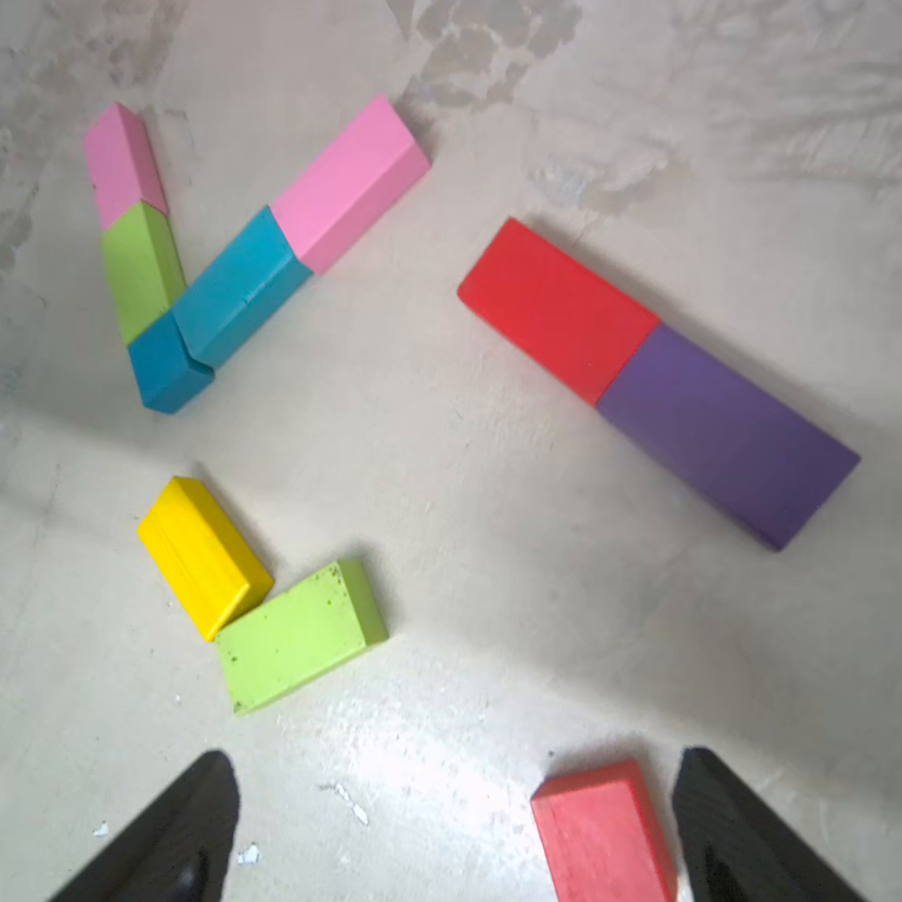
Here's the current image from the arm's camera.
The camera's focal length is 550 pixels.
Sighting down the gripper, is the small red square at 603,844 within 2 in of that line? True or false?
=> False
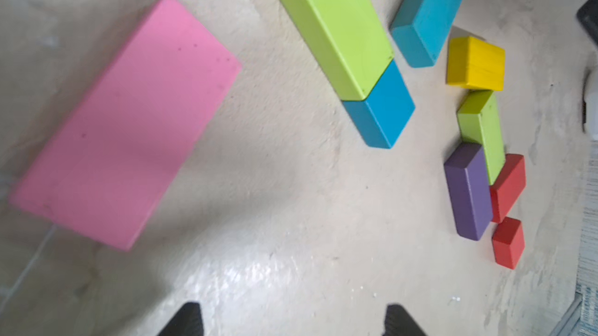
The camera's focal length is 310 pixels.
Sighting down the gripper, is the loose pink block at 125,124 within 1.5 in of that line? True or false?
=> False
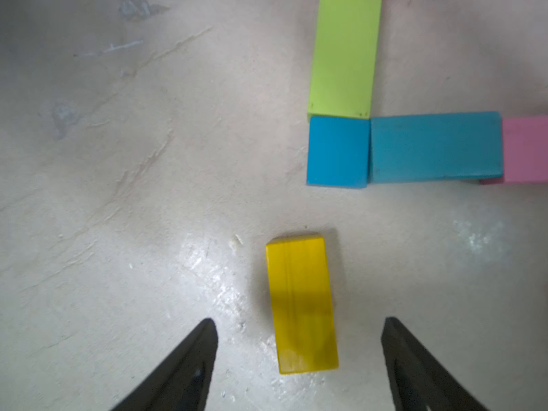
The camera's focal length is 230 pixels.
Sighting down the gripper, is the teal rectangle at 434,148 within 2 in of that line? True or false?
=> False
